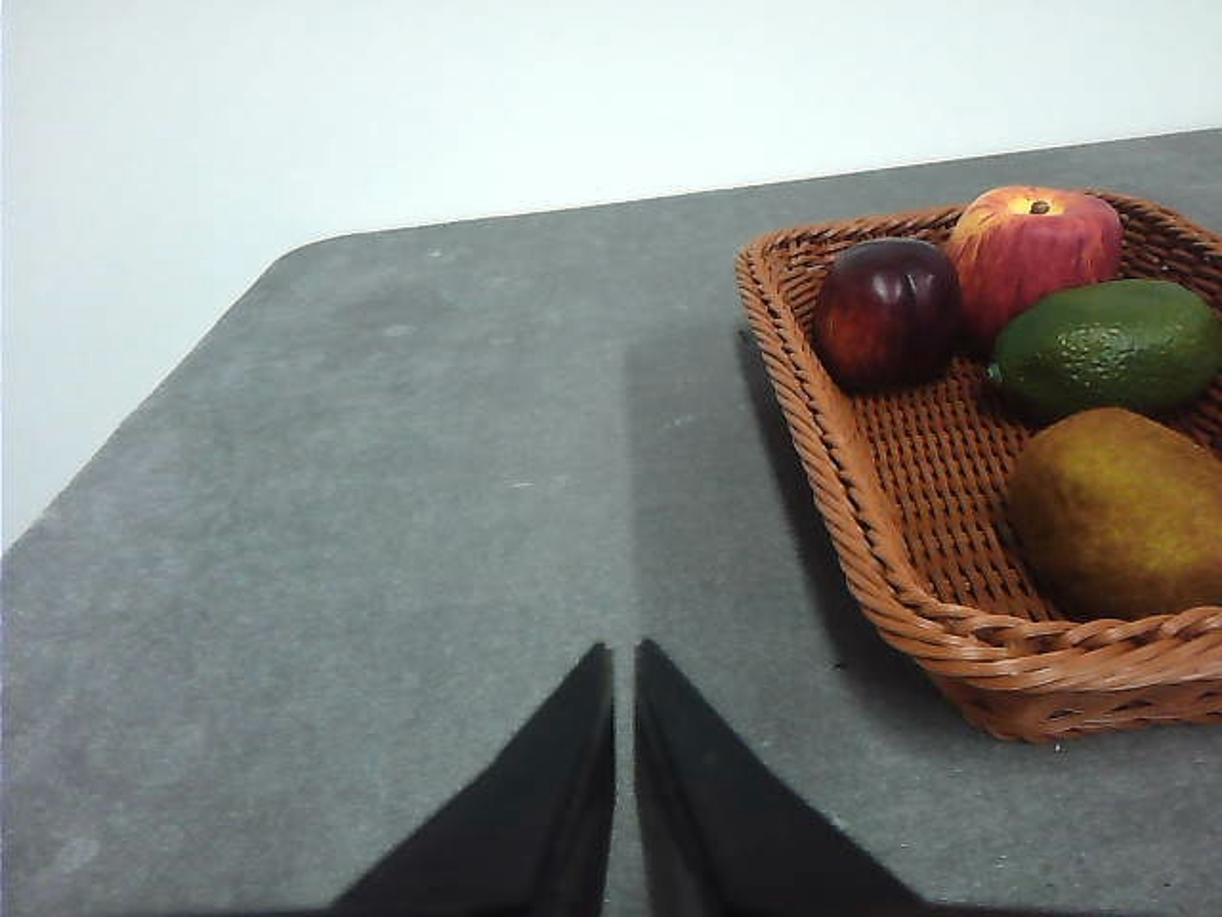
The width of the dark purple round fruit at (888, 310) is six centimetres.
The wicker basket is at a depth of thirty-four centimetres.
